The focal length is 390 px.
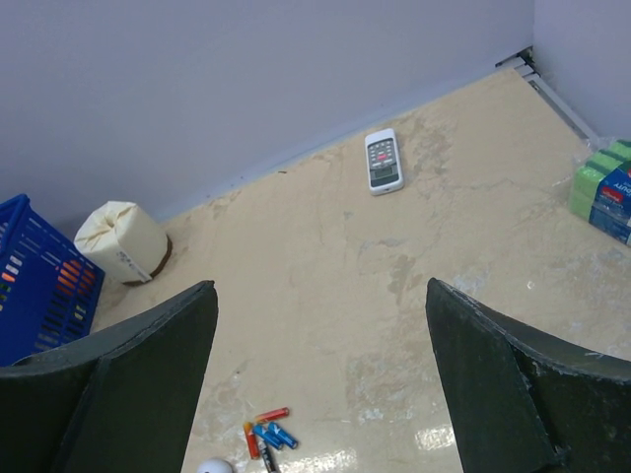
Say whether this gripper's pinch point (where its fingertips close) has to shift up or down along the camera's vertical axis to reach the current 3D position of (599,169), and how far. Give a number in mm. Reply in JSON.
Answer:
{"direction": "up", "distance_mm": 95}

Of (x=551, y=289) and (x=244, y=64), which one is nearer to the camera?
(x=551, y=289)

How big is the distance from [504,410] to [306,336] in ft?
1.497

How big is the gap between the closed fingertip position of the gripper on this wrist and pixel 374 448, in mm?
344

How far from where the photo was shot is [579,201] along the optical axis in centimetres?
44.7

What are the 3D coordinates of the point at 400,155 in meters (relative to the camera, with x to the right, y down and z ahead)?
(0.128, -0.144, 0.640)

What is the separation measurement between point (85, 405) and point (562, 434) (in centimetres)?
8.3

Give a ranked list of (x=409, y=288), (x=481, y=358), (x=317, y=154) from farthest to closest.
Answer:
(x=317, y=154) > (x=409, y=288) > (x=481, y=358)

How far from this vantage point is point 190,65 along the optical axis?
24.18 inches

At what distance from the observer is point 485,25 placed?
24.67 inches

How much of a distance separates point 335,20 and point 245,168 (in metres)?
0.321

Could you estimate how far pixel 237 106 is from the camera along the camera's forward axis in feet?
2.225

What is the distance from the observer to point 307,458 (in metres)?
0.440

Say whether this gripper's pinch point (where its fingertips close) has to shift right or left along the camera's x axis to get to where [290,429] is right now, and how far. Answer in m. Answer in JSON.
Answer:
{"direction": "left", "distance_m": 0.038}

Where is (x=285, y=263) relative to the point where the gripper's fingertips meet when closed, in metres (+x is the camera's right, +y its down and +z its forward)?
(-0.058, 0.015, 0.465)

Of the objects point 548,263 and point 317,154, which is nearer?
point 548,263

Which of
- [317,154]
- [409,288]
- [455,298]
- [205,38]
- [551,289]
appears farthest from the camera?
[317,154]

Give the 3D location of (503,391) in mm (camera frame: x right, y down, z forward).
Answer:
(40, 33, 85)

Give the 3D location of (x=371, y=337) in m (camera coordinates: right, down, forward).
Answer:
(0.060, 0.120, 0.489)

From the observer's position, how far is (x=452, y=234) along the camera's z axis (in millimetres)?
523

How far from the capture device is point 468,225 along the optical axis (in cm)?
52.0

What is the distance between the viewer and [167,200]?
2.677 feet

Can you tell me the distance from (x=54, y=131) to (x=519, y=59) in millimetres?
816

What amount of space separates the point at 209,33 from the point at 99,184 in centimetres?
38.7

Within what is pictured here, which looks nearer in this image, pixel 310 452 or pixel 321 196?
pixel 310 452

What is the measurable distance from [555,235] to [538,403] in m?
0.464

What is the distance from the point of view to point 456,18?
612mm
